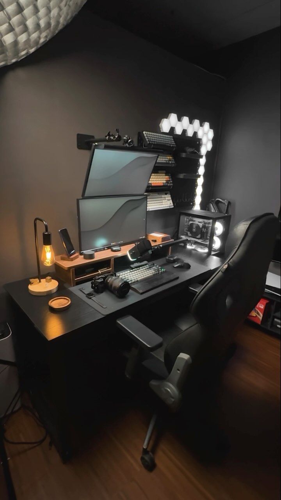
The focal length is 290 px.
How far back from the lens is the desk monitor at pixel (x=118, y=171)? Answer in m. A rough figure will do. 1.82 meters
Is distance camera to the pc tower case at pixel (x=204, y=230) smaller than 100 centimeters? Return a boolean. false
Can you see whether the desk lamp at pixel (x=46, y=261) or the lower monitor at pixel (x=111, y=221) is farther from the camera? the lower monitor
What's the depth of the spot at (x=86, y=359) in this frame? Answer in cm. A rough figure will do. 194 centimeters
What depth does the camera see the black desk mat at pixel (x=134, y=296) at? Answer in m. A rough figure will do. 1.56 meters
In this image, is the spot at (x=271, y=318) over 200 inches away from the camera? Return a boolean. false
